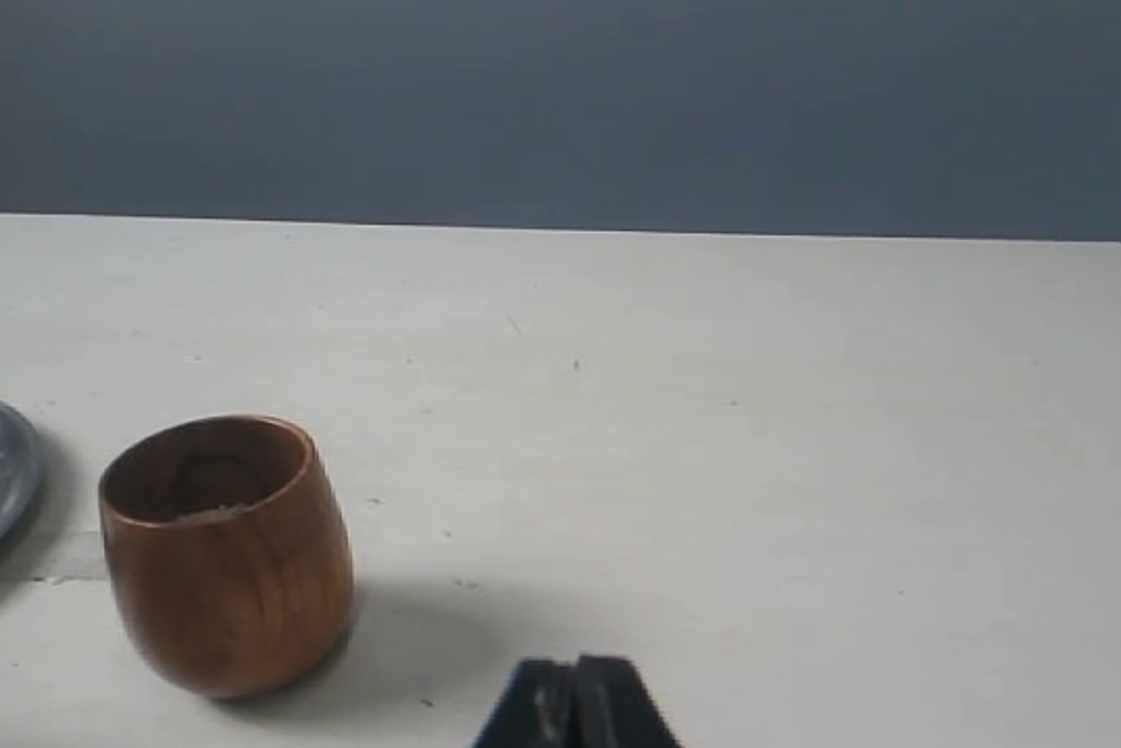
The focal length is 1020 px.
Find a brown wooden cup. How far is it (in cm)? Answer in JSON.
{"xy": [226, 542], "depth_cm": 30.5}
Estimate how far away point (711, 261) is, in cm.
63.8
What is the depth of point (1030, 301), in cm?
58.3
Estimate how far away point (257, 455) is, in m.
0.36
